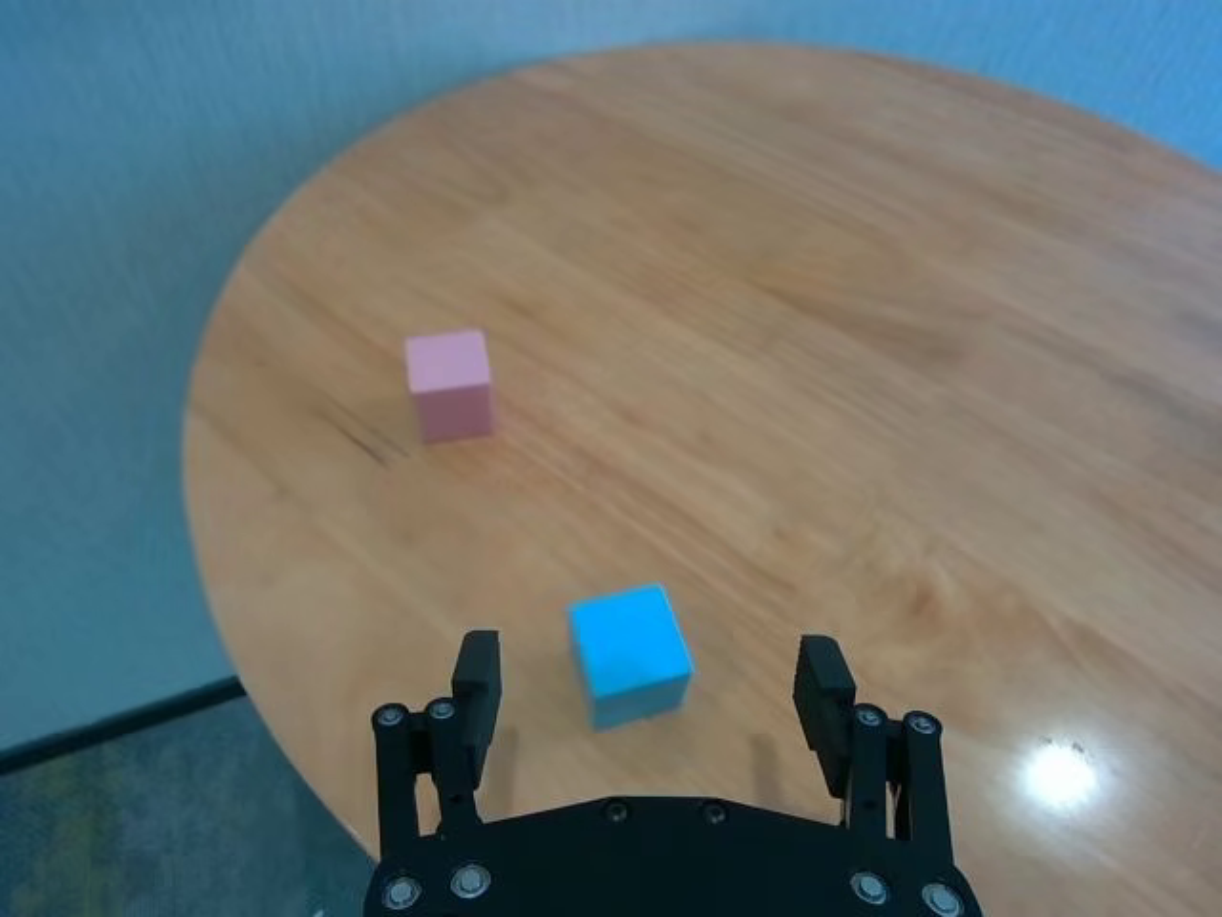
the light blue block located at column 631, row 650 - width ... 3.2 cm.
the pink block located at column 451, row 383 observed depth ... 28.1 cm.
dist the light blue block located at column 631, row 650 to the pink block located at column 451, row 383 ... 12.4 cm.
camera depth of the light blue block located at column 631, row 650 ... 21.7 cm.
